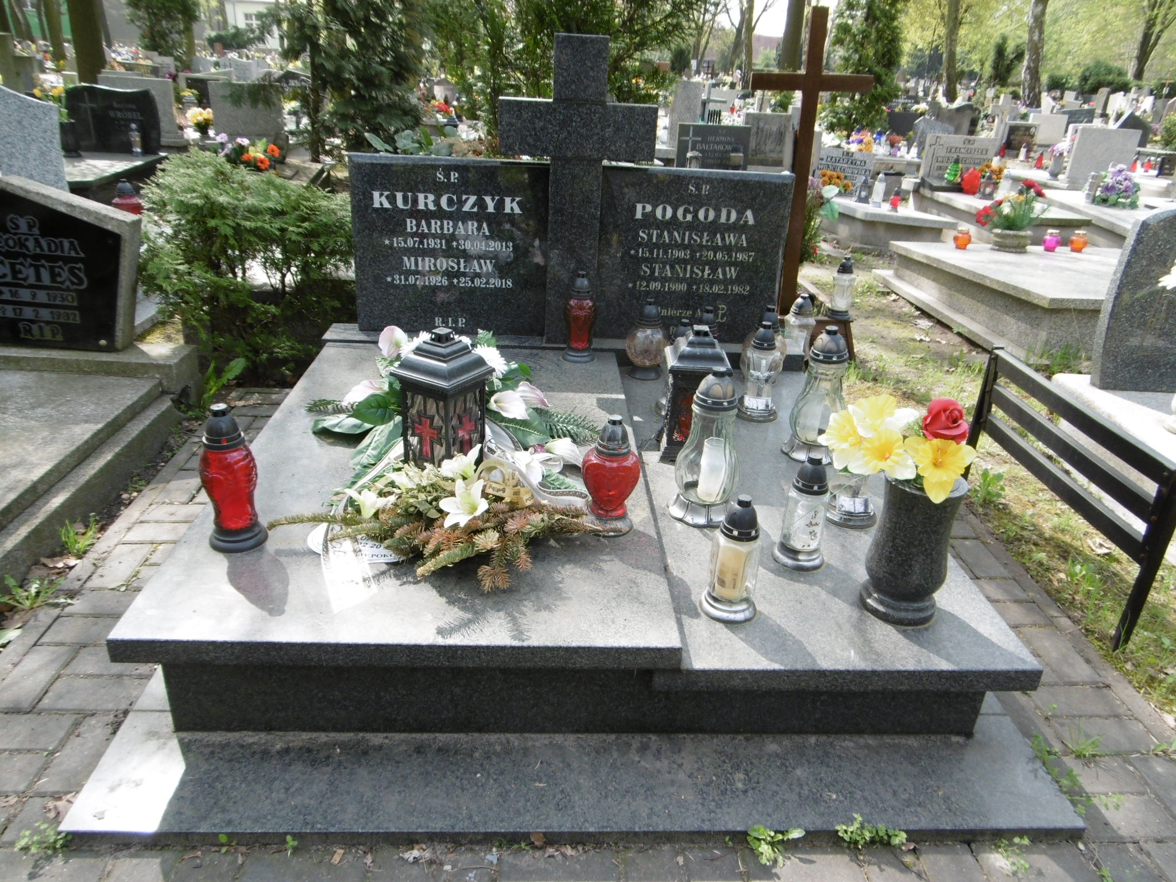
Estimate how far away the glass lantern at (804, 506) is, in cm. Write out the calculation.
Opposite edges: (810, 455), (801, 570)
True size ~ 26.1 cm
Size in the image = sqrt((810 - 801)**2 + (570 - 455)**2) = 115 px
Focal length ~ 810 px
Depth = focal length * true size / size in the image = 810 * 26.1 / 115 = 183.8 cm
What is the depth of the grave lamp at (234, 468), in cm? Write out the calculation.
Opposite edges: (219, 402), (240, 552)
True size ~ 31.6 cm
Size in the image = sqrt((240 - 219)**2 + (552 - 402)**2) = 151 px
Depth = focal length * true size / size in the image = 810 * 31.6 / 151 = 169.5 cm
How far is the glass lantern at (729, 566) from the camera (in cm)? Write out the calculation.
Opposite edges: (738, 496), (728, 623)
True size ~ 25.8 cm
Size in the image = sqrt((738 - 728)**2 + (623 - 496)**2) = 127 px
Depth = focal length * true size / size in the image = 810 * 25.8 / 127 = 164.6 cm
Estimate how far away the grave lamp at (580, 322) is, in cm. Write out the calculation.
Opposite edges: (580, 271), (578, 362)
True size ~ 30.8 cm
Size in the image = sqrt((580 - 578)**2 + (362 - 271)**2) = 91 px
Depth = focal length * true size / size in the image = 810 * 30.8 / 91 = 274.2 cm
